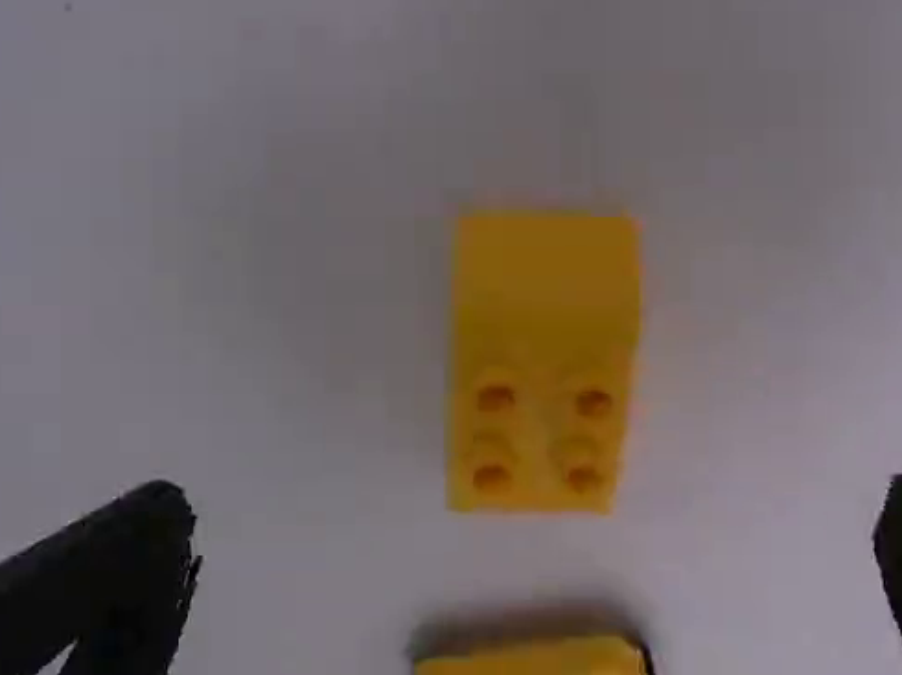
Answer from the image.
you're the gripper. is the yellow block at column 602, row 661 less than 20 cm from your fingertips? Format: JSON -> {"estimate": true}
